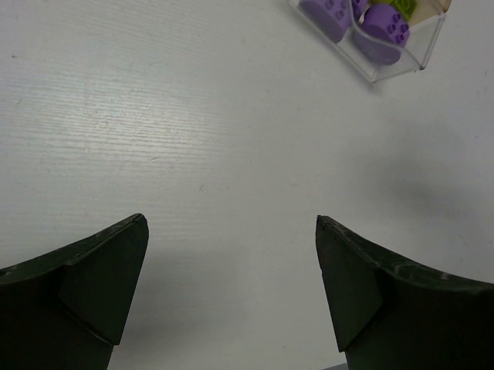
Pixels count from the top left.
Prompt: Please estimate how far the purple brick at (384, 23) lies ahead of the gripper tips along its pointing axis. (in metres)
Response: 0.266 metres in the pointing direction.

